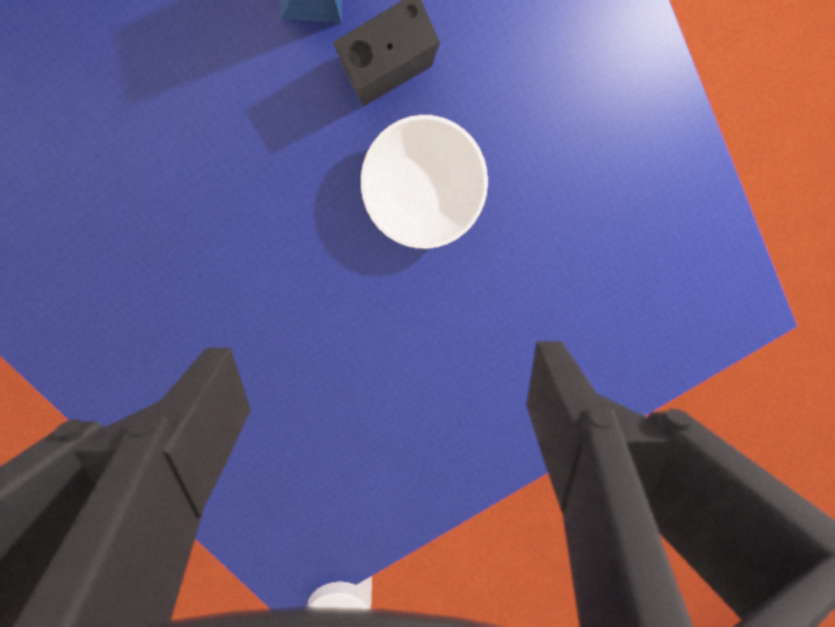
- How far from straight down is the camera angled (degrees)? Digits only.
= 17
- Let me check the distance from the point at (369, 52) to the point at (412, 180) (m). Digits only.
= 0.124
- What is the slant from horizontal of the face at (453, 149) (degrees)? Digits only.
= 51
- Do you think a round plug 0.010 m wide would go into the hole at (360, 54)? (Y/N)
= Y.
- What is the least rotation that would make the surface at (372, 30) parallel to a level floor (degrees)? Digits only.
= 0
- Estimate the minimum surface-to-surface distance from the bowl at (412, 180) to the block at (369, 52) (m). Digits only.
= 0.033
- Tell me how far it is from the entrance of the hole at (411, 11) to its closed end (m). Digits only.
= 0.004
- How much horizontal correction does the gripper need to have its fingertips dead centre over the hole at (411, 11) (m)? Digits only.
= 0.192
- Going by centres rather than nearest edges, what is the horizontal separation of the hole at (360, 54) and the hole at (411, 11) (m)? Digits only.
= 0.053
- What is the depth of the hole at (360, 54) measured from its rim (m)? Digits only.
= 0.008
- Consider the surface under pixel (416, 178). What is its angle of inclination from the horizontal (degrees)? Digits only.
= 0
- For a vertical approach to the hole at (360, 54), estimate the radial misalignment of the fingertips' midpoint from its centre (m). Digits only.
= 0.160
